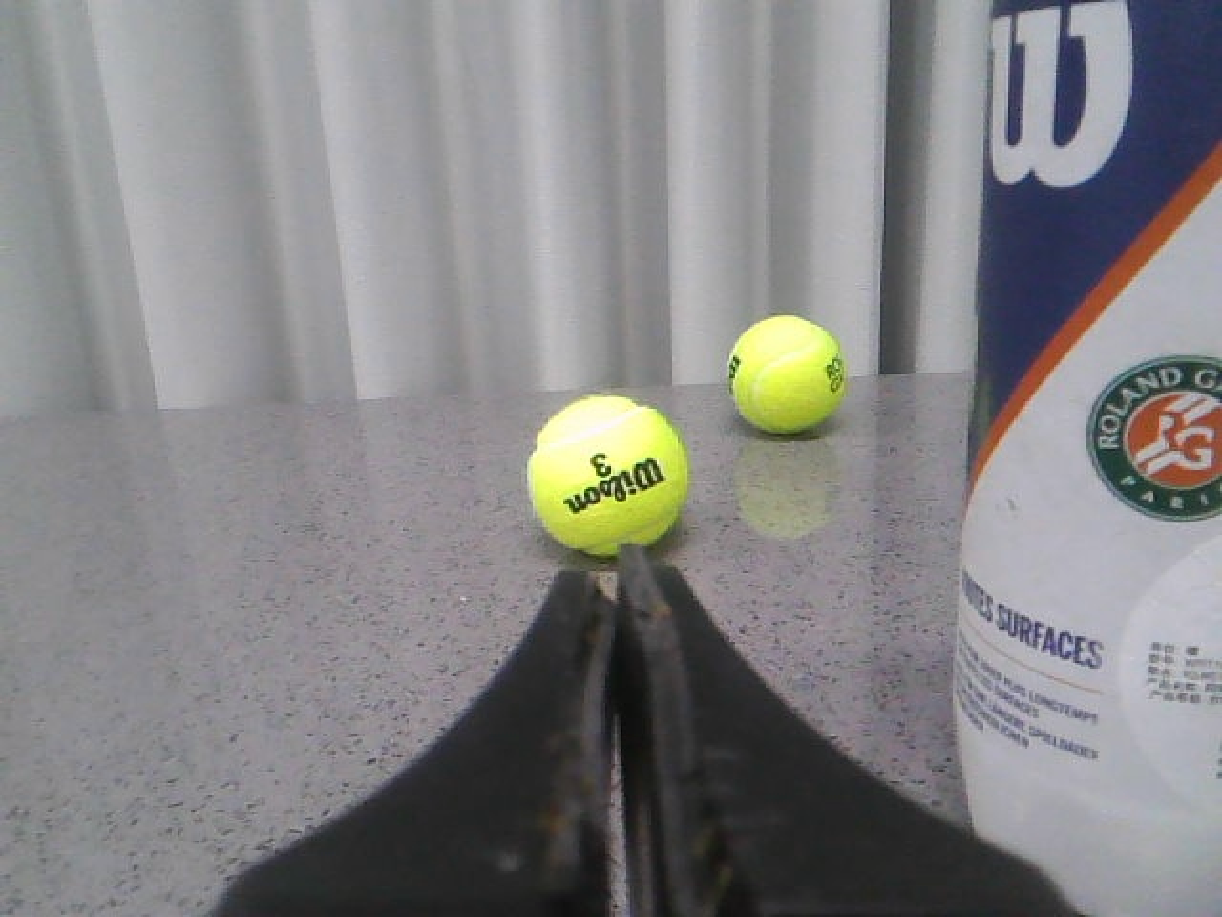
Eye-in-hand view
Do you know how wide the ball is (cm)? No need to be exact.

7 cm

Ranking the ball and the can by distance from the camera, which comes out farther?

the ball

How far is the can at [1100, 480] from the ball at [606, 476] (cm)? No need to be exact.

21 cm

